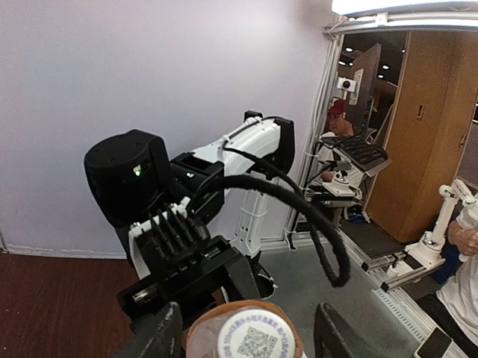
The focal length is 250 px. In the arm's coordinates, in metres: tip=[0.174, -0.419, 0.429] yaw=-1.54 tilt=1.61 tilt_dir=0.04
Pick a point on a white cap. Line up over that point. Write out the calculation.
White cap: at (249, 340)
Going straight down, the gripper lands at: (248, 316)
Offset right in the image ≈ -0.001 m
Offset up in the image ≈ -0.017 m
Image right, in the arm's axes = (cos(yaw), sin(yaw)) = (cos(-1.54), sin(-1.54)) = (0.031, -1.000)
Image up, in the arm's axes = (-sin(yaw), cos(yaw)) = (1.000, 0.031)
Move = offset right · image right + offset up · image up = -0.001 · (0.031, -1.000) + (-0.017) · (1.000, 0.031) = (-0.017, 0.000) m
Target = tip + move = (0.174, -0.419) + (-0.017, 0.000) = (0.157, -0.419) m
Length of the move = √((-0.017)² + 0.000²) = 0.017 m
Lined up already (within 0.02 m)? 0.017 < 0.02, so yes
